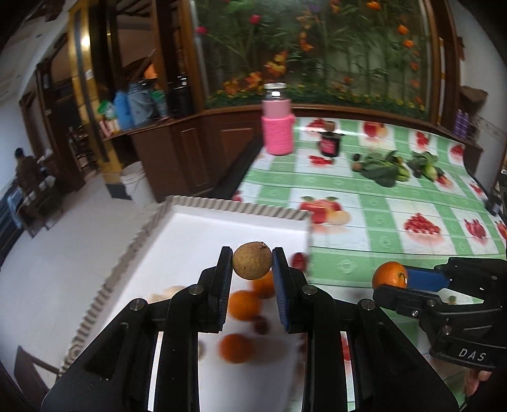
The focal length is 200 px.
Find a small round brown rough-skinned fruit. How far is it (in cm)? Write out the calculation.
Position in the image: (252, 260)
Opposite edges: (252, 241), (252, 280)
Size in pixels = 280 - 241 = 39 px
True size ~ 2.3 cm
Distance from the camera = focal length * true size / size in pixels = 200 * 2.3 / 39 = 11.8 cm
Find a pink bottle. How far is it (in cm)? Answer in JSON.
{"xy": [278, 126], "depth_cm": 44.6}
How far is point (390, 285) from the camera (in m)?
0.107
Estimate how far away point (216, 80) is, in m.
1.190
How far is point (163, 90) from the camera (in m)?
1.194
